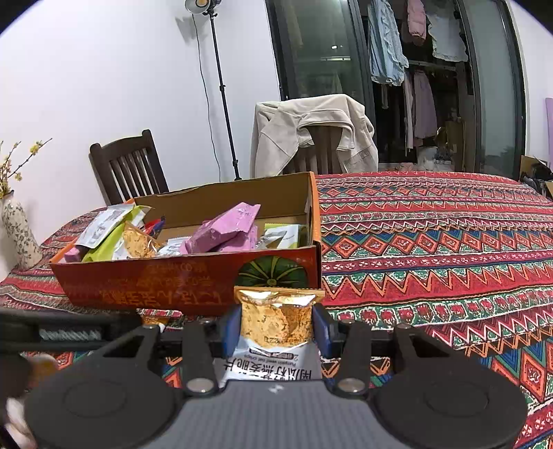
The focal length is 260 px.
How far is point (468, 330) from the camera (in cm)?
16.6
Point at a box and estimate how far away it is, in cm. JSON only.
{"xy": [194, 284], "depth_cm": 21.1}
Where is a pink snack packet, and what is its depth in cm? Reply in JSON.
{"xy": [217, 231], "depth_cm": 23.3}
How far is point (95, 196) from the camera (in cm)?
78.1
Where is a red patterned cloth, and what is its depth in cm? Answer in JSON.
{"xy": [452, 255], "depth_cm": 26.0}
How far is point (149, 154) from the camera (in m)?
1.079
